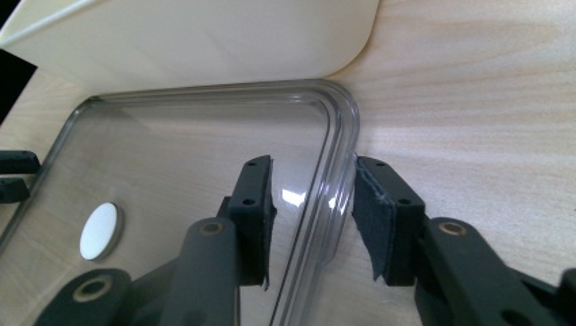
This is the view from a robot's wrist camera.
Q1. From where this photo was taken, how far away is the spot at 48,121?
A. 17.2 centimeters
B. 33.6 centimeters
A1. B

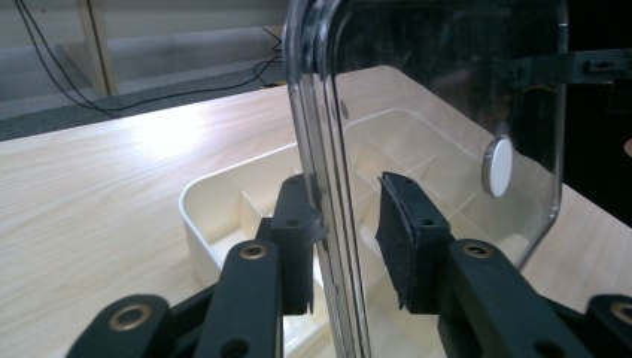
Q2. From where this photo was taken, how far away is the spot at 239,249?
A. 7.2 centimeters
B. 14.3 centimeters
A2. A

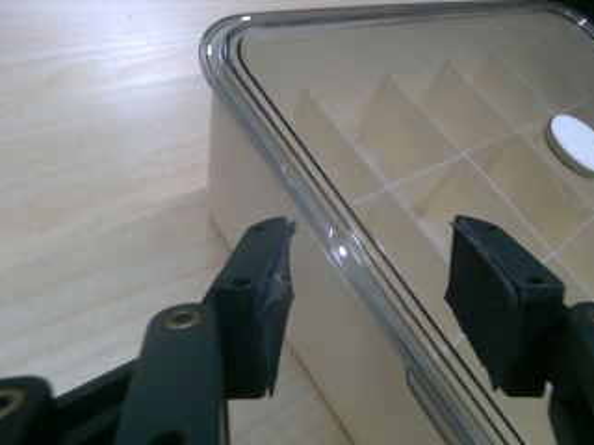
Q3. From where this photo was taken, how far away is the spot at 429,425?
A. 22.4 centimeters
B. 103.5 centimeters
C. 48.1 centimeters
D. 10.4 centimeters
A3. D

